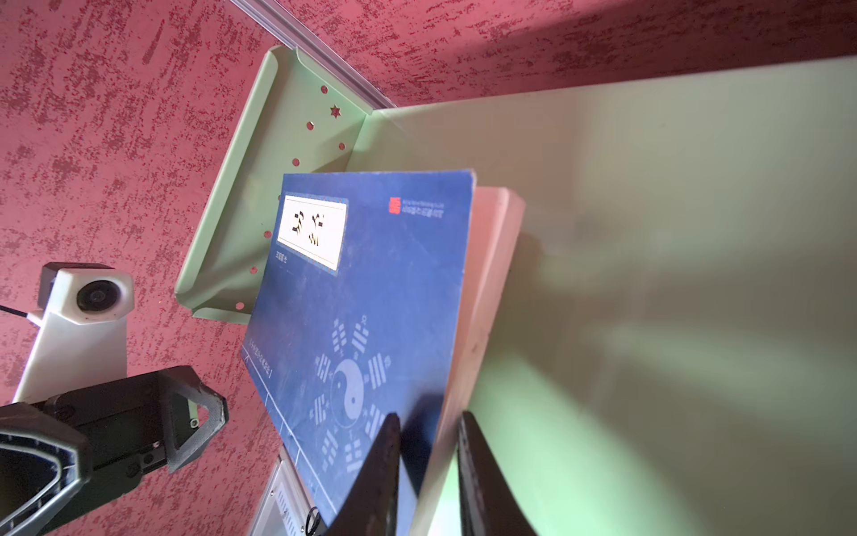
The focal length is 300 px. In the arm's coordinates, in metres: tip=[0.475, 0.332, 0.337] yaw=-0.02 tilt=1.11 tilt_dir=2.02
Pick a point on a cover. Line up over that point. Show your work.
Cover: pixel (346, 350)
Spot straight below the gripper: (420, 432)
Gap right in the image ≈ -0.038 m
Gap up in the image ≈ 0.027 m
Image right, in the arm's axes = (cos(yaw), sin(yaw)) = (cos(-0.02), sin(-0.02)) = (1.000, -0.020)
Image up, in the arm's axes = (-sin(yaw), cos(yaw)) = (0.020, 1.000)
Move = gap right × image right + gap up × image up = -0.038 × (1.000, -0.020) + 0.027 × (0.020, 1.000) = (-0.037, 0.028) m
Goal = tip + move = (0.475, 0.332) + (-0.037, 0.028) = (0.438, 0.360) m
Distance to move = √((-0.037)² + 0.028²) = 0.046 m
Already lined up (within 0.02 m)? 0.046 ≥ 0.02, so no
